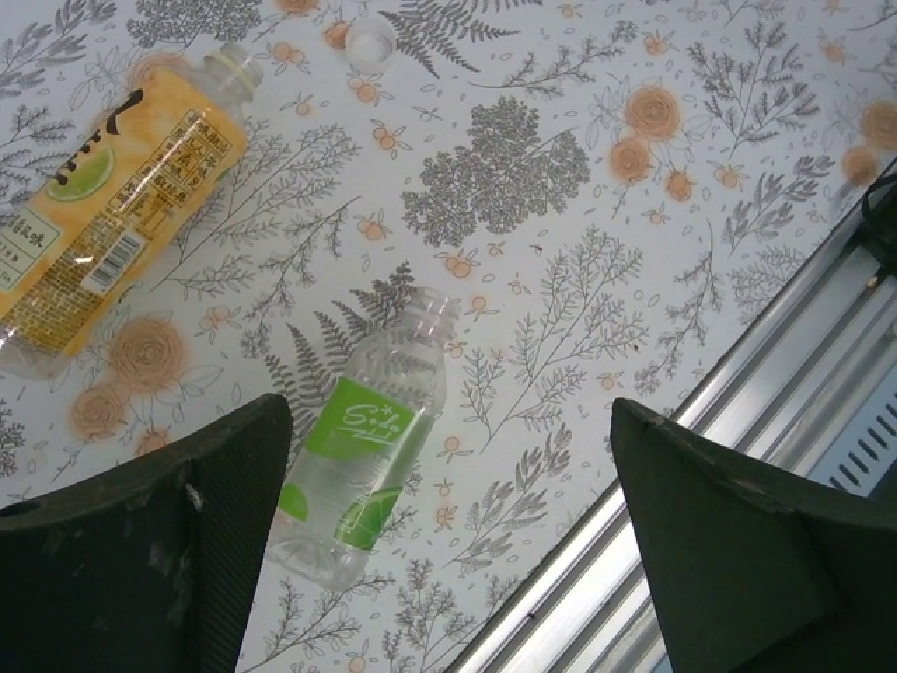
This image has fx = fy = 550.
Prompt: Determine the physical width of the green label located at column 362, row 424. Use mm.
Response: Somewhere near 39 mm.

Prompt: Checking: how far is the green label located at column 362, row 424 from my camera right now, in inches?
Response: Estimated at 10.7 in.

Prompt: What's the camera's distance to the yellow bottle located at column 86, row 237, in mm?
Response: 270 mm from the camera.

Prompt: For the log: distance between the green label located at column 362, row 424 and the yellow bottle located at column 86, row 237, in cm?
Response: Estimated: 16.6 cm.

